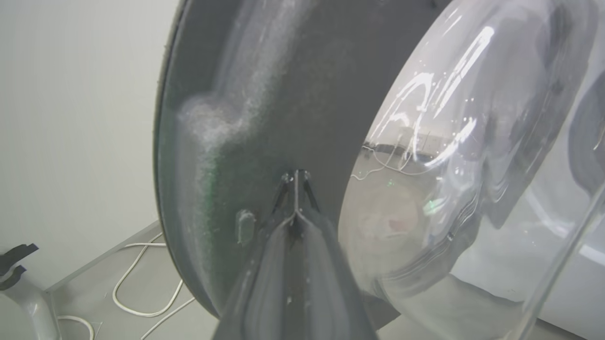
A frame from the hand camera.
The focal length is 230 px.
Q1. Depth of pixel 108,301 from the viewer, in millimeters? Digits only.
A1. 678

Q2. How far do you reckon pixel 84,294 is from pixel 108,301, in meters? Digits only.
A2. 0.103

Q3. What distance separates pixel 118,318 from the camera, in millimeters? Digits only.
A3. 631

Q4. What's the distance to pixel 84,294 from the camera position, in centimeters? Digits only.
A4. 69.9

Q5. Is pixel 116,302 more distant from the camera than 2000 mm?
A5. no

